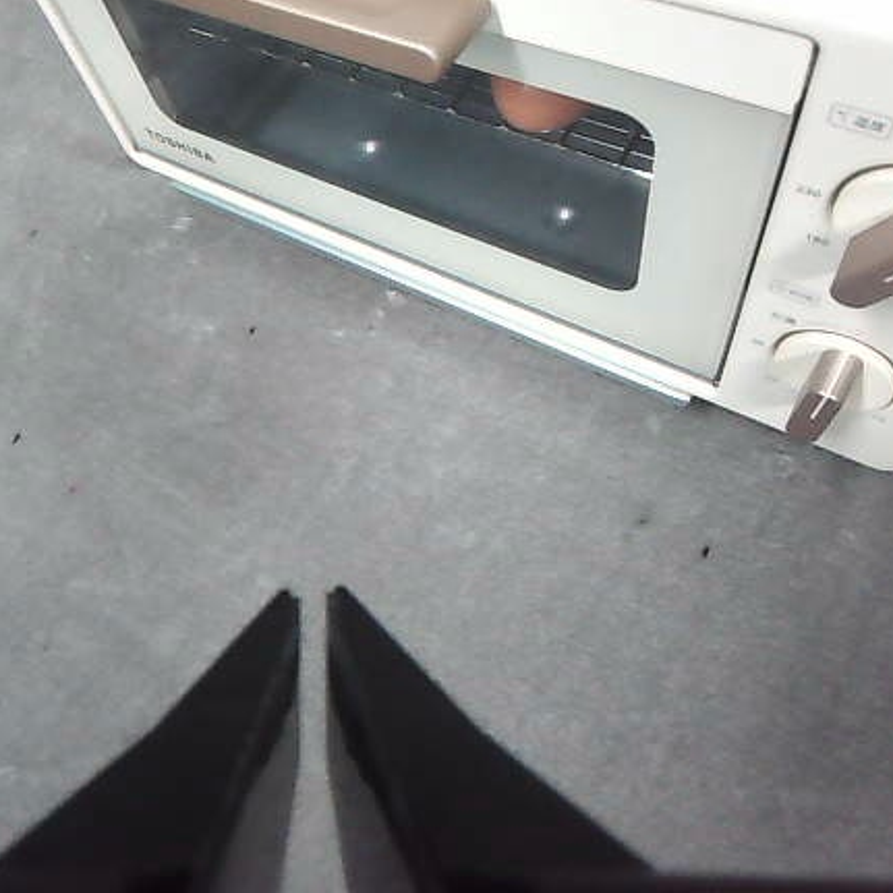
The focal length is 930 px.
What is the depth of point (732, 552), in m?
0.348
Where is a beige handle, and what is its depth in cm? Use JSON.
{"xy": [396, 23], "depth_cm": 24.7}
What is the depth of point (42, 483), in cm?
43.0
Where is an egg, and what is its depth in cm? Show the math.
Pixel: (533, 110)
Edges: (494, 98), (571, 121)
Apparent size = sqrt((571 - 494)^2 + (121 - 98)^2) = 80 px
True size ≈ 2.6 cm
Distance = focal length * true size / apparent size = 930 * 2.6 / 80 = 30.2 cm
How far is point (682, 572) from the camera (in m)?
0.349
